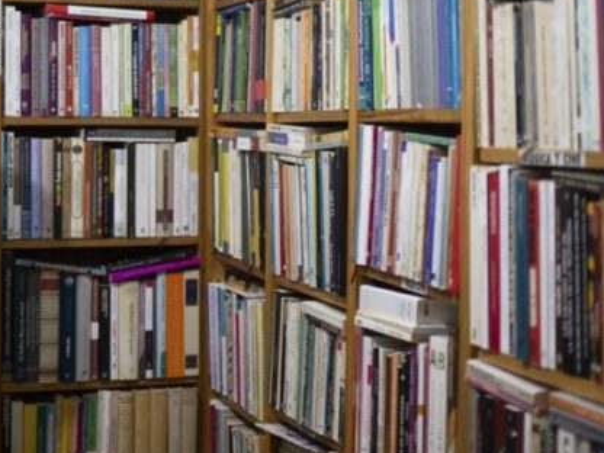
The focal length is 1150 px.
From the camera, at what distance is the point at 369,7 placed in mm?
2160

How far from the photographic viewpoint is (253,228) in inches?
112

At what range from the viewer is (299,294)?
2680 millimetres

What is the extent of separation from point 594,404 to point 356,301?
2.58 ft

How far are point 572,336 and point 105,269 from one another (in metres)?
1.93

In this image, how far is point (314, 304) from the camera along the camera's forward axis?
8.31 ft

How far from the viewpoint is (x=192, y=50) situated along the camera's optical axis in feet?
10.8

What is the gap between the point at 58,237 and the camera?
10.4 ft

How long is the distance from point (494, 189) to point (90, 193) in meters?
1.74

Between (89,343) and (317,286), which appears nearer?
(317,286)

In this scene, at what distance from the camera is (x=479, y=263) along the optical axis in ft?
5.81

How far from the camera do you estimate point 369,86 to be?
2187 mm

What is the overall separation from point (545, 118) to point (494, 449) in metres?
0.50

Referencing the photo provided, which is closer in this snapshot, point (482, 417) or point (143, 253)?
point (482, 417)

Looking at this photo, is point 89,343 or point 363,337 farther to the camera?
point 89,343

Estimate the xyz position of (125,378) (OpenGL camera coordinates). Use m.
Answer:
(-0.50, -0.42, -3.28)

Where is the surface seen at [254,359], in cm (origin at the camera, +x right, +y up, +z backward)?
(-12, -32, -285)

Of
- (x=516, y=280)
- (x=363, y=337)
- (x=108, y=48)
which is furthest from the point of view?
(x=108, y=48)

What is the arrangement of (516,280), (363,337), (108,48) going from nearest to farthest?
(516,280) < (363,337) < (108,48)

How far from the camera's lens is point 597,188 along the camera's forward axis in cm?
150

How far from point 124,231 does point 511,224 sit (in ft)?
5.82

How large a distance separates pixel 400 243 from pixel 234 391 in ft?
3.64

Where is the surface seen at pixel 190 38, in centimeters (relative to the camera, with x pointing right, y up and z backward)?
(-32, 54, -327)
